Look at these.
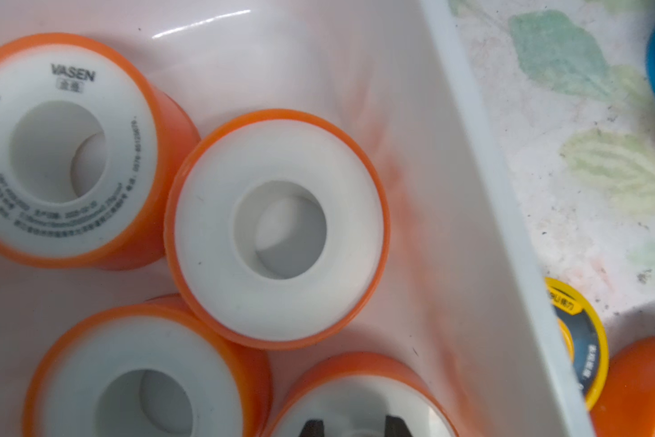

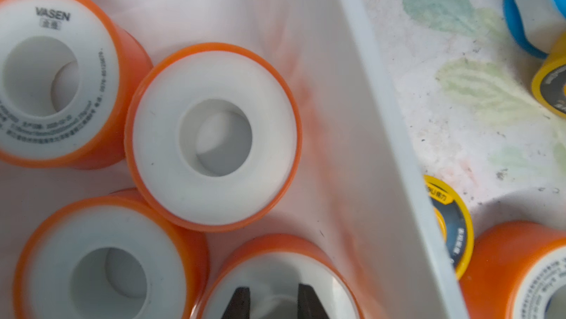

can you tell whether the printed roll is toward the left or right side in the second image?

left

